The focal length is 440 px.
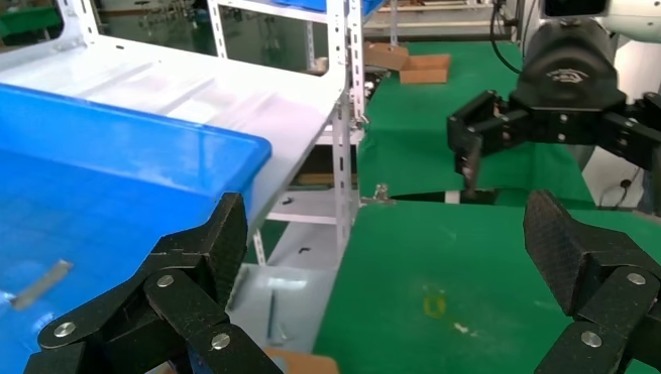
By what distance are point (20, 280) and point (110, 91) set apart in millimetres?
391

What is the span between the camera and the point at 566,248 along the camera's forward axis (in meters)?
0.121

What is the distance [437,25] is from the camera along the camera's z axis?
8.090 feet

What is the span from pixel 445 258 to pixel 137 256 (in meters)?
0.527

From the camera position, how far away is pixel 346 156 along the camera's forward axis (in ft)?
2.584

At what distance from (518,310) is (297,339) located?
368 mm

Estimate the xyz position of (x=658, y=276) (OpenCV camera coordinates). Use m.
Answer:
(0.079, 0.022, 0.101)

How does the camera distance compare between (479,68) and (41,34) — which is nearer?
(479,68)

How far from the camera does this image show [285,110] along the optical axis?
24.73 inches

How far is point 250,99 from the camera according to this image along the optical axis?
2.154 feet

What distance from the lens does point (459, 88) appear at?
5.117 ft

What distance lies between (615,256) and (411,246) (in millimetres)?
678

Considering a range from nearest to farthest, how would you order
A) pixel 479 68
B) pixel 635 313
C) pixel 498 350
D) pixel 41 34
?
pixel 635 313 → pixel 498 350 → pixel 479 68 → pixel 41 34

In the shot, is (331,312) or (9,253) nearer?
(9,253)

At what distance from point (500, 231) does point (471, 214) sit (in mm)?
71

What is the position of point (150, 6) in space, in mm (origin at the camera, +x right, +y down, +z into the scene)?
(-2274, -2299, 5619)

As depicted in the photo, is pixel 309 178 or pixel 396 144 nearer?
pixel 396 144

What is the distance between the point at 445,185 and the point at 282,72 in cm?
78.4

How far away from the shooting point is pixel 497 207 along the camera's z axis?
858 mm

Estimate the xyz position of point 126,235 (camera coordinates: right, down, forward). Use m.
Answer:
(-0.170, 0.040, 0.377)

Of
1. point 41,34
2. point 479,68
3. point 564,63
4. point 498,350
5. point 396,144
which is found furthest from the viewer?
point 41,34

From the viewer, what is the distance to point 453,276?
2.313 ft

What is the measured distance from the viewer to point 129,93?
25.19 inches
